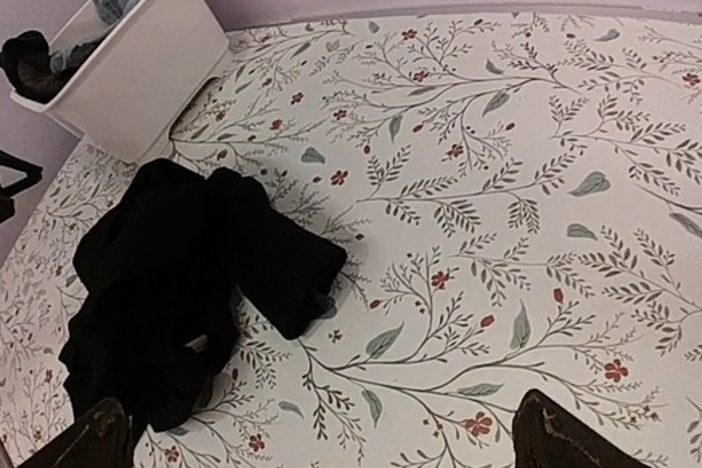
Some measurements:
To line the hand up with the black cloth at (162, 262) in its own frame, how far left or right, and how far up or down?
0.122 m to the left / 0.111 m down

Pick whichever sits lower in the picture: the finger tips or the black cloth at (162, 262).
The finger tips

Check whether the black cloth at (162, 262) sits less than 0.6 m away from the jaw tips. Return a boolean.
True

